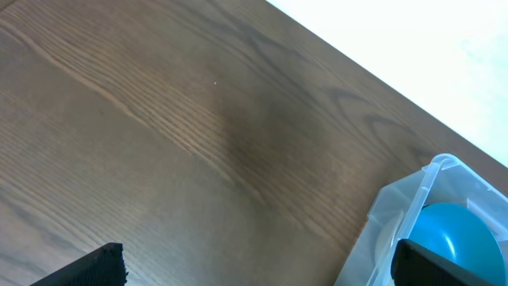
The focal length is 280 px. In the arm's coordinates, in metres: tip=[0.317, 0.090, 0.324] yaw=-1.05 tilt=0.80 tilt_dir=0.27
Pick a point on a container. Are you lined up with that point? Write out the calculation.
Container: at (446, 182)
Where the gripper would land if lowered straight down: (193, 247)
Offset right in the picture ≈ 0.348 m
Offset up in the picture ≈ 0.093 m
Picture right, in the arm's axes = (cos(yaw), sin(yaw)) = (cos(-1.05), sin(-1.05)) = (0.498, -0.867)
Picture up, in the arm's axes = (-sin(yaw), cos(yaw)) = (0.867, 0.498)
Move = offset right * picture right + offset up * picture up = 0.348 * (0.498, -0.867) + 0.093 * (0.867, 0.498) = (0.254, -0.255) m
Goal = tip + move = (0.317, 0.090) + (0.254, -0.255) = (0.571, -0.165) m
Distance to move = sqrt(0.254^2 + (-0.255)^2) = 0.360 m
Lined up (within 0.02 m)? 0.360 >= 0.02, so no
